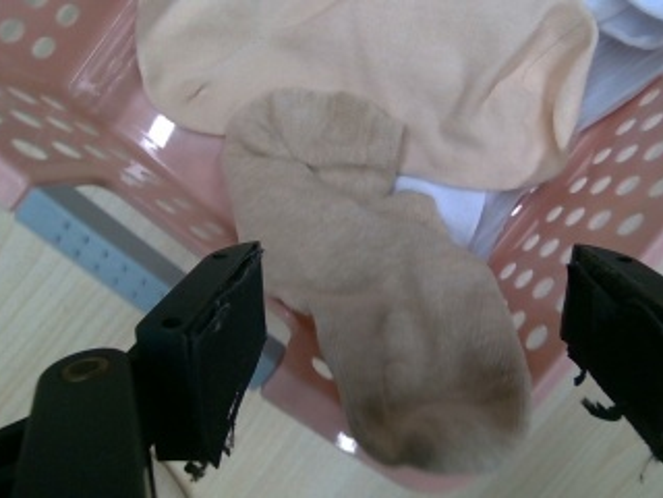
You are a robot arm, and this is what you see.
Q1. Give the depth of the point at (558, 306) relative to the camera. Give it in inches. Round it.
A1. Roughly 5 inches.

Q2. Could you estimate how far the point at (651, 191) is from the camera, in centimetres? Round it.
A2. The camera is 13 centimetres from the point at (651, 191).

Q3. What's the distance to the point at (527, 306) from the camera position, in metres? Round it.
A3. Close to 0.15 metres.

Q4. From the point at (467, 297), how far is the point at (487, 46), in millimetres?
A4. That's roughly 96 millimetres.

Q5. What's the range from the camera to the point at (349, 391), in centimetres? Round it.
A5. 12 centimetres or so.

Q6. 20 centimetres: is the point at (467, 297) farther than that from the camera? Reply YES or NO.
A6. NO

